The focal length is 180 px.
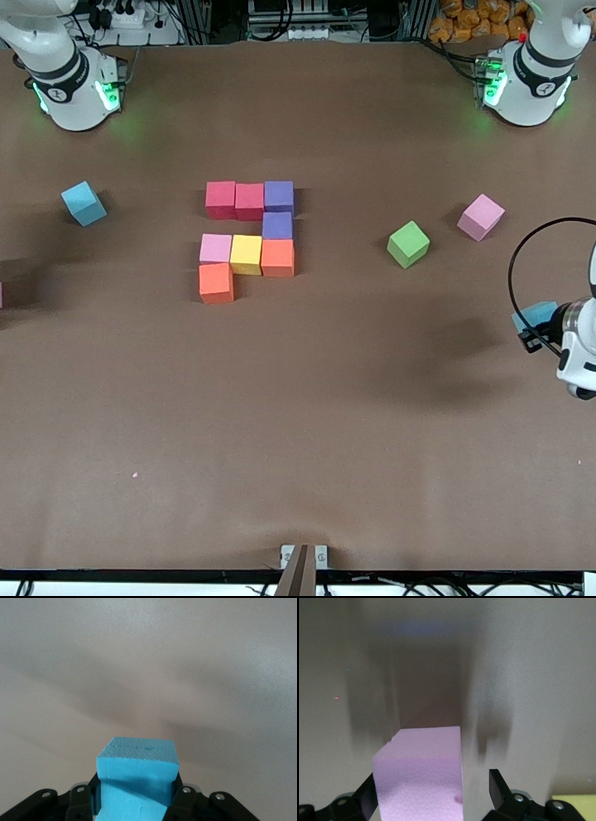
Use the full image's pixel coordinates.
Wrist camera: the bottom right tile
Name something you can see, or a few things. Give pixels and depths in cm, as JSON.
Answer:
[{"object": "loose pink block", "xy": [420, 774], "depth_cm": 11.0}]

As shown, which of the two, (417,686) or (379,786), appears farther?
(417,686)

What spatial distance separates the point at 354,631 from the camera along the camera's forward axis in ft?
0.489

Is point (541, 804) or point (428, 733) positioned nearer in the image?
point (428, 733)

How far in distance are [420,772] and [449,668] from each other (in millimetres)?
87

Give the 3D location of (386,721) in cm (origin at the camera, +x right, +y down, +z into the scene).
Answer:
(-5.7, 1.1, 16.6)

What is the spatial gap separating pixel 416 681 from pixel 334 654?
0.244ft

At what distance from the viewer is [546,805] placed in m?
0.103

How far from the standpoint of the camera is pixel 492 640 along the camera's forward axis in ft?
0.479

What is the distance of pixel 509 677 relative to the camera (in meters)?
0.152

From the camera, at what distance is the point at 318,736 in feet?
0.565

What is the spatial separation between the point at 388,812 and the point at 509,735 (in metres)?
0.115

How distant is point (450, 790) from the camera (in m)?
0.111

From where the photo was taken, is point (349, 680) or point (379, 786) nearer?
point (379, 786)

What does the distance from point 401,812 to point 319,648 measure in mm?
149

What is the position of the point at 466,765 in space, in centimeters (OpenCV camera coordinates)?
(1.7, 5.4, 17.3)

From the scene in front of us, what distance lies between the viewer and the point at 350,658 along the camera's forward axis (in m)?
0.154

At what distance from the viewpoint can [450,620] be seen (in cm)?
14.4
